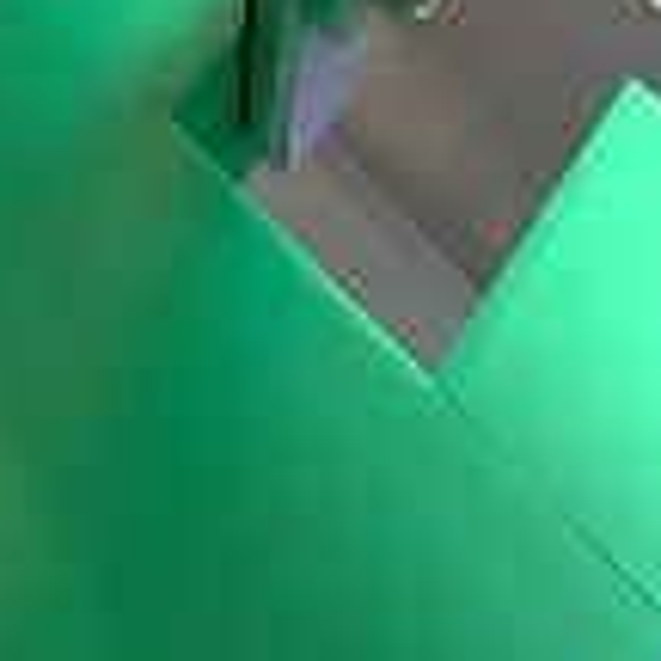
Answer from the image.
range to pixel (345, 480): 10 centimeters
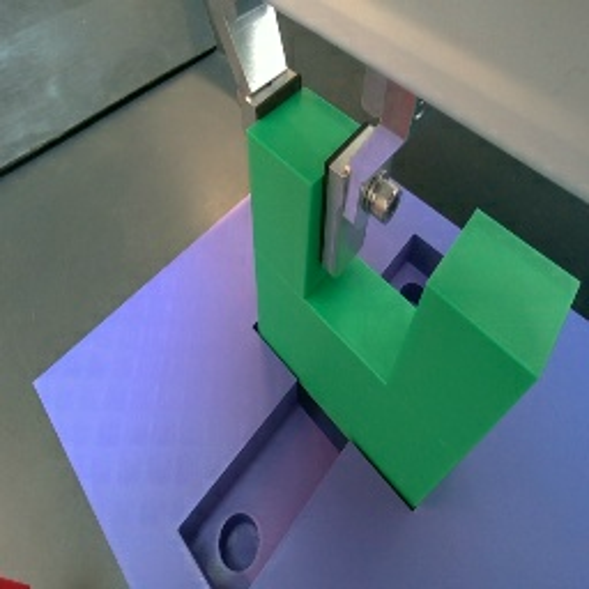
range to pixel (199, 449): 17 centimeters
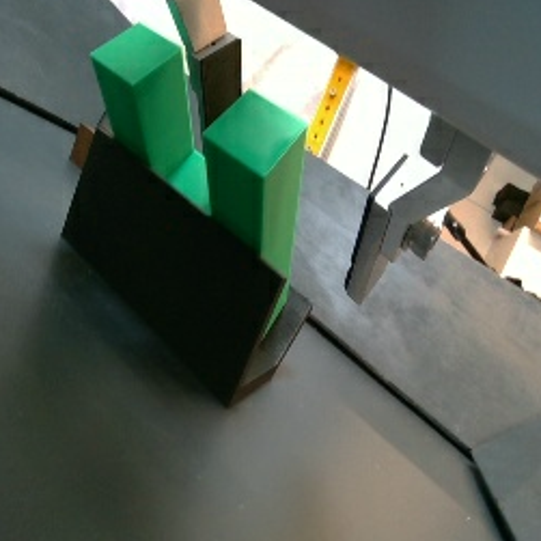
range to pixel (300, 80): 61 centimeters
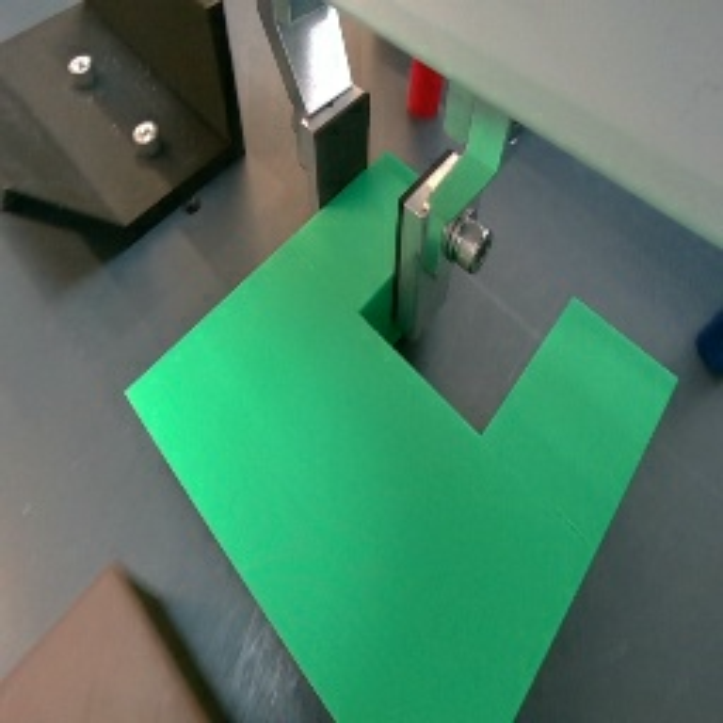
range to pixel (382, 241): 14 centimeters
